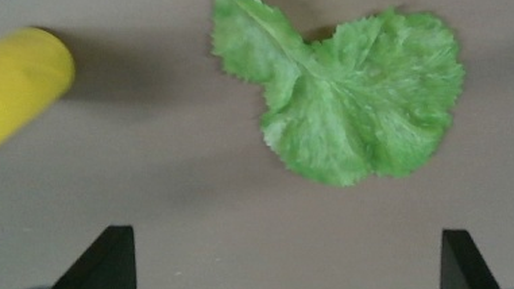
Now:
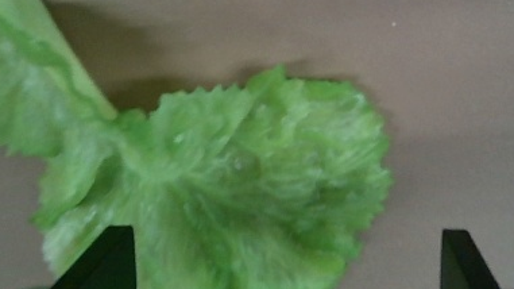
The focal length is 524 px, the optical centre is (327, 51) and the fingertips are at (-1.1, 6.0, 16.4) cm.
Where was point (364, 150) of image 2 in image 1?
[445, 51]
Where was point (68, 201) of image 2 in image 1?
[278, 108]
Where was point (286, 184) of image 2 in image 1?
[402, 78]
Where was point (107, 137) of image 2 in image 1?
[298, 63]
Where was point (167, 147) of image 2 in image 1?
[339, 56]
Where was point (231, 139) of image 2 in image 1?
[367, 57]
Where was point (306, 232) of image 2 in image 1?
[417, 111]
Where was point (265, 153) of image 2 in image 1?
[387, 62]
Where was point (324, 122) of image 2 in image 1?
[419, 37]
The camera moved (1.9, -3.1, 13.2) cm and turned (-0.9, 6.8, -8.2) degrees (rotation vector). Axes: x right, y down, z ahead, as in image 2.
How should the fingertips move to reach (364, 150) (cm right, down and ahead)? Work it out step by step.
Match in image 1: (445, 51)
Lens distortion: small
Without the rotation = (445, 51) rotated by (0.9, -6.8, 8.2) degrees = (381, 55)
Parallax in y = 55 - 150 = -95 px
Pixels from centre = 55 - 51 = 4 px
Depth = (focal length * move down - pixels from centre * move ahead) / parallax = (524 * (-3.1) - 4 * 13.2) / (-95) = (-1624.4 - 52.8) / (-95) = -1677.2 / (-95) = 17.7 cm
Right of the camera = (x - centre x) * depth / focal length = (364 - 327) * 17.7 / 524 = 1.2 cm
Down from the camera = (y - centre y) * depth / focal length = (150 - 51) * 17.7 / 524 = 3.3 cm
Offset = (right, down, depth) - fingertips = (1.2, 3.3, 17.7) - (-1.1, 6.0, 16.4) = (2.3, -2.7, 1.3) cm
Is that point where the fingertips would close? no
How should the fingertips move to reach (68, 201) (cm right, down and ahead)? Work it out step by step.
Match in image 1: (278, 108)
Lens distortion: small
Without the rotation = (278, 108) rotated by (0.9, -6.8, 8.2) degrees = (207, 89)
Parallax in x = 207 - 68 = 139 px
Pixels from centre = 207 - 327 = -120 px
Depth = (focal length * move right - pixels from centre * move ahead) / parallax = (524 * 1.9 - (-120) * 13.2) / 139 = (995.6 - (-1584)) / 139 = 2579.6 / 139 = 18.6 cm
Right of the camera = (x - centre x) * depth / focal length = (68 - 327) * 18.6 / 524 = -9.2 cm
Down from the camera = (y - centre y) * depth / focal length = (201 - 51) * 18.6 / 524 = 5.3 cm
Offset = (right, down, depth) - fingertips = (-9.2, 5.3, 18.6) - (-1.1, 6.0, 16.4) = (-8.1, -0.7, 2.2) cm
Is that point where the fingertips would close? no
